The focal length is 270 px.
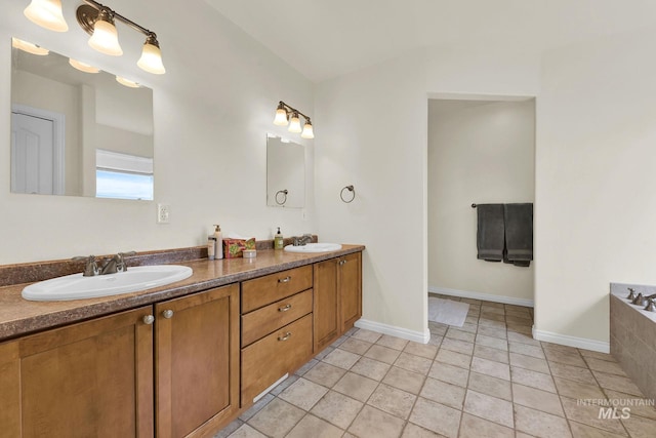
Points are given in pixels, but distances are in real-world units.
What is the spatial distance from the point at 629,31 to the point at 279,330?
11.2 feet

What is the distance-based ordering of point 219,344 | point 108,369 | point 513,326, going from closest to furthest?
1. point 108,369
2. point 219,344
3. point 513,326

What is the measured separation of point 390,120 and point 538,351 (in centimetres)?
233

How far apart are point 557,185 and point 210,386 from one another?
2907 mm

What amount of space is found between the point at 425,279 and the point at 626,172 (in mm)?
1740

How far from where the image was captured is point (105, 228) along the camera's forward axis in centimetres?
138

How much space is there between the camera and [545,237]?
7.66 feet

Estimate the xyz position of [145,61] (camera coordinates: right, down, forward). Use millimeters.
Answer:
(-947, -817, 1387)

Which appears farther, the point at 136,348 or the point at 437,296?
the point at 437,296

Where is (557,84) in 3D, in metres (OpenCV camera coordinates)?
(1.94, -1.14, 2.27)

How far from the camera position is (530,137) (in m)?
3.24

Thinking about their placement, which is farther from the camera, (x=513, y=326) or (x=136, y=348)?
(x=513, y=326)

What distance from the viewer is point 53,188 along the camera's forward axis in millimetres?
1216

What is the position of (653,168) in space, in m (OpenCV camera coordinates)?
(2.47, -0.38, 2.03)

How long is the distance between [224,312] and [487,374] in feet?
5.99

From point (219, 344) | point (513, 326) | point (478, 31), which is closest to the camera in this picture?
point (219, 344)

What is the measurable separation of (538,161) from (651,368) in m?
1.58

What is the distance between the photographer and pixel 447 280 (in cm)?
381

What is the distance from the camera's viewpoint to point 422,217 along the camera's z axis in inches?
93.7

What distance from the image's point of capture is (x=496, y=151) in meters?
3.43

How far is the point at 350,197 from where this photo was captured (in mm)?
2736

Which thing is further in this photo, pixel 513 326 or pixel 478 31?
pixel 513 326

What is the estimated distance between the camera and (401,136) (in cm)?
247
